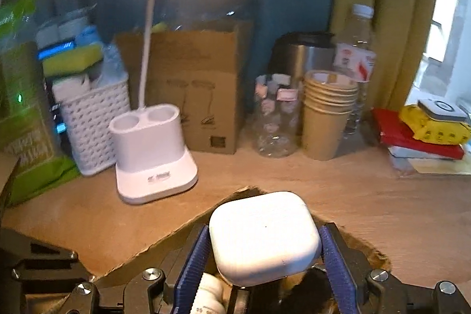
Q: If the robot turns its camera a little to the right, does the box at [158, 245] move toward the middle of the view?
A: no
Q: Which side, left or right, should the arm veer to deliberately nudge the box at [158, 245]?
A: left
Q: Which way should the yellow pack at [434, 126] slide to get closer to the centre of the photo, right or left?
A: left
